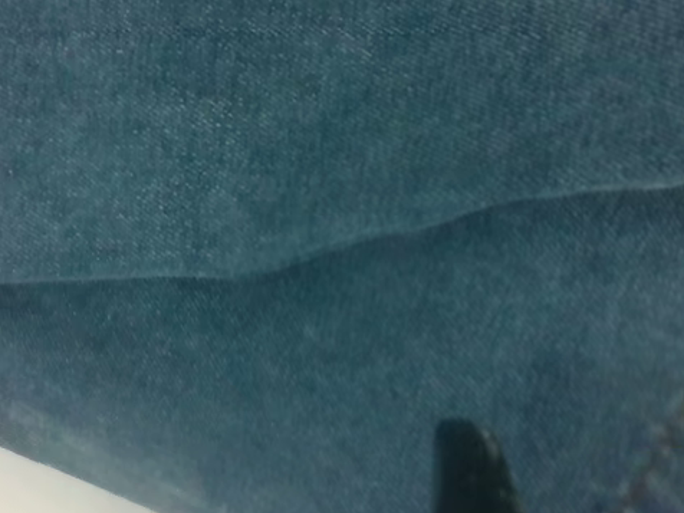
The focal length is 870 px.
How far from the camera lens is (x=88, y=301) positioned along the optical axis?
160 millimetres

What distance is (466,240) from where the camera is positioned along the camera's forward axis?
0.455ft

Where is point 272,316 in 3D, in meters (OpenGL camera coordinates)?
(-0.012, -0.010, -0.149)

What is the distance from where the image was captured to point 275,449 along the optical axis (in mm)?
154

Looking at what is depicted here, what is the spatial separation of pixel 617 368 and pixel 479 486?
0.039 metres

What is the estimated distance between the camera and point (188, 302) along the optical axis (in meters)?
0.154

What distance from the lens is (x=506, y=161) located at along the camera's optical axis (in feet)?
0.424

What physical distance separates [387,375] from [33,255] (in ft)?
0.220

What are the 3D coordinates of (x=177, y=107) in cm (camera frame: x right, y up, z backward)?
(-2.7, 2.4, -14.2)

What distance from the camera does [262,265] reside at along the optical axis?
0.476 feet

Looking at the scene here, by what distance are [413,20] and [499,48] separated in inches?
0.53

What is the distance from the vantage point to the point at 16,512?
0.207m

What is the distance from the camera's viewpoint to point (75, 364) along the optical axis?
0.162 m

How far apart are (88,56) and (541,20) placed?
0.073m

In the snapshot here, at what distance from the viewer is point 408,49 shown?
0.131m

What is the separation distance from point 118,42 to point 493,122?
0.205ft

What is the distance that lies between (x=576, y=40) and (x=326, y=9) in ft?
0.122

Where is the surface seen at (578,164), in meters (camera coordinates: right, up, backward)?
(0.034, 0.013, -0.126)
